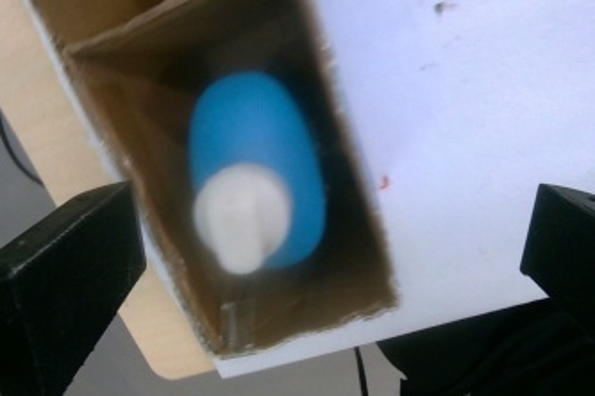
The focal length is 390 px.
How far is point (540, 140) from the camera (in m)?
0.294
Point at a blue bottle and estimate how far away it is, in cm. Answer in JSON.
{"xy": [254, 166], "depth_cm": 13.6}
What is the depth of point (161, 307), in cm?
40.6
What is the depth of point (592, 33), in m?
0.270
